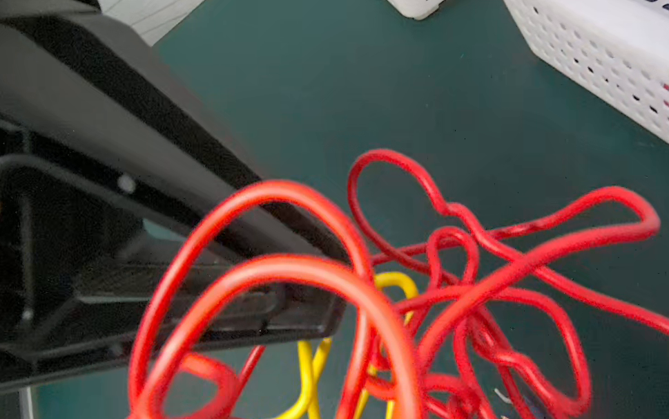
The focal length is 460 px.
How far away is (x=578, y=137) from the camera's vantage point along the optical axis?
0.885 ft

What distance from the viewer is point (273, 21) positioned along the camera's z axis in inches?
19.65

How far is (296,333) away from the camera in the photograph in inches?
4.38

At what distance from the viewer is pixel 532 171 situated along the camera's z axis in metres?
0.272

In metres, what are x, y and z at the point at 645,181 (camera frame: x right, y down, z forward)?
(0.165, -0.013, 0.238)

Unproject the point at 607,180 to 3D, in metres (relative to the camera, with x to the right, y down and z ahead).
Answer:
(0.150, -0.015, 0.247)

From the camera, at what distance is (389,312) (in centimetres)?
7.3

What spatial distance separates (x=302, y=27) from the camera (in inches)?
18.42

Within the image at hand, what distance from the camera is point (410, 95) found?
1.155ft

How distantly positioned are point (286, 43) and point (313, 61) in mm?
51

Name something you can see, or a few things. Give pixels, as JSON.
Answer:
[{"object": "yellow cable", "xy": [308, 389]}]

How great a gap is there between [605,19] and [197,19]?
1.651 ft

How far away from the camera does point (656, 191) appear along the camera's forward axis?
0.764 ft

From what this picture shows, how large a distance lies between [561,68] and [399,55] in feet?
0.441
